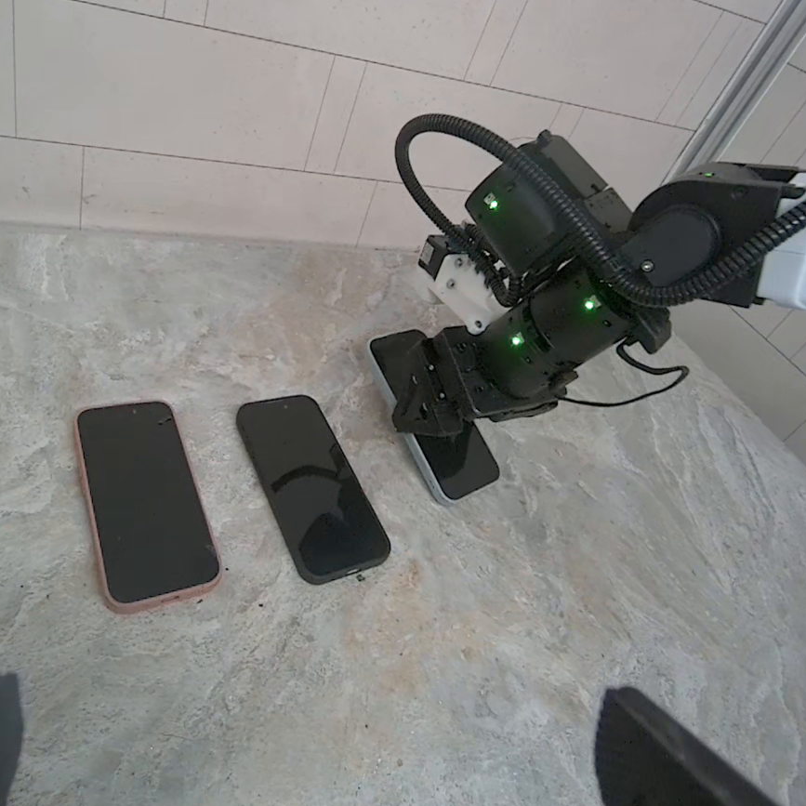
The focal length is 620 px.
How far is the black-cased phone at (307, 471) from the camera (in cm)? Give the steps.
Actual span ≈ 14.8 cm
Edge pixels: (276, 398), (351, 575)
Apparent span = √((351 - 276)² + (575 - 398)²) = 192 px
Distance = focal length × actual span / apparent span = 620 × 14.8 / 192 = 47.8 cm
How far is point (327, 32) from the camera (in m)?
0.612
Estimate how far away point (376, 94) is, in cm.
67.3
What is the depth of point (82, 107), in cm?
58.2
